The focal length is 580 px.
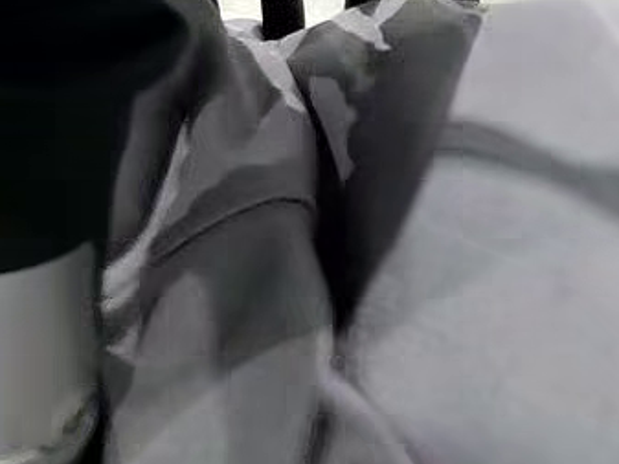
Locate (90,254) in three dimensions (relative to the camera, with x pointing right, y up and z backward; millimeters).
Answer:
(-25, -2, -67)

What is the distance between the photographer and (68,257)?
0.067 metres

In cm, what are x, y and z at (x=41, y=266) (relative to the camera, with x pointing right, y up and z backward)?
(-3.0, -0.4, -6.7)

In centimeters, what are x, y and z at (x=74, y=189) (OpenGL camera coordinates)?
(-2.2, 0.4, -5.5)

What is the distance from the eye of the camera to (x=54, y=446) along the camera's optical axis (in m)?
0.068

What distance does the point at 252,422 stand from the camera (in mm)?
98

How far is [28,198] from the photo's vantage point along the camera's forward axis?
54mm

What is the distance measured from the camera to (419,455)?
0.236 feet

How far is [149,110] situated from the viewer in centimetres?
11.3

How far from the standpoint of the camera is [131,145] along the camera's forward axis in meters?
0.107

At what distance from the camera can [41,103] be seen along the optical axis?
0.045m

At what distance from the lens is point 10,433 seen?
0.066 metres
